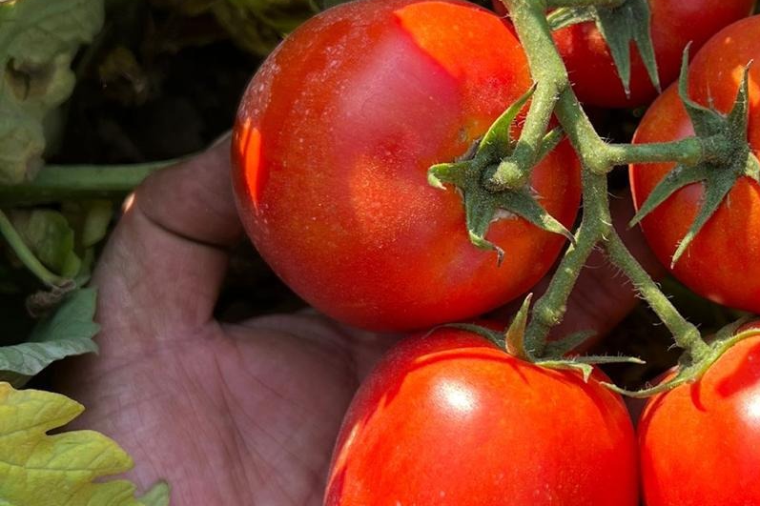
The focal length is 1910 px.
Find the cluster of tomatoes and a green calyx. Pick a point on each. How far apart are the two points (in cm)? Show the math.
Cluster of tomatoes: at (707, 452), depth: about 34.1 cm
Green calyx: at (713, 160), depth: about 34.7 cm
Difference across the image: about 5.2 cm
Depth difference = 34.7 - 34.1 = 0.6 cm
Total distance = sqrt(difference across the image^2 + depth difference^2) = sqrt(5.2^2 + 0.6^2) = 5.2 cm
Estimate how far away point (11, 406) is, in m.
0.332
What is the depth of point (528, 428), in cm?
33.6
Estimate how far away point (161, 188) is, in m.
0.415
